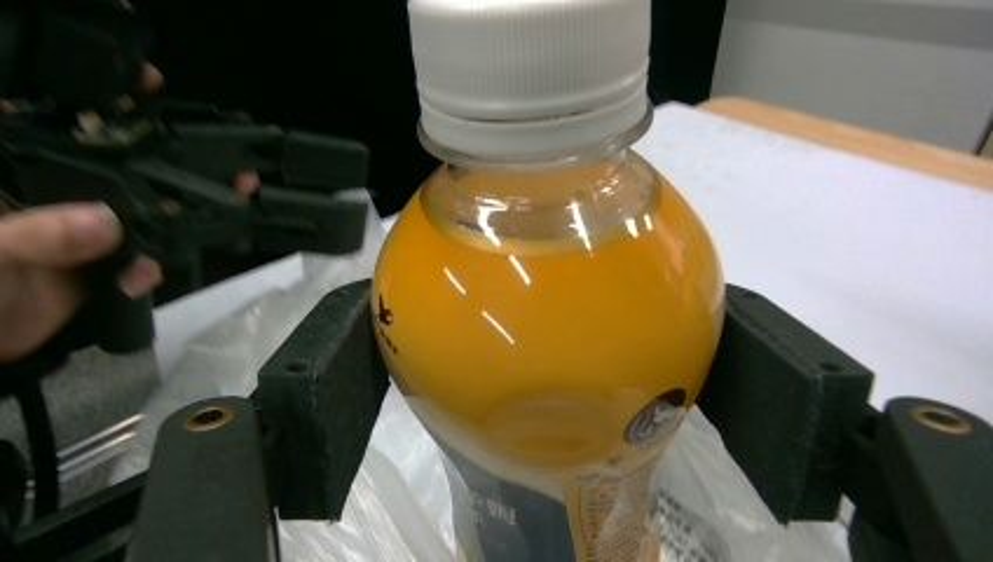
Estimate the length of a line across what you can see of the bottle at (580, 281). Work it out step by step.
Actual size ≈ 5.5 cm
Edges: (373, 281), (722, 281)
Size in pixels = 722 − 373 = 349 px
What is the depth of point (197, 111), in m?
0.241
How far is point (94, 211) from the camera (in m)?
0.172
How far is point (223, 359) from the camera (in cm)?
22.8
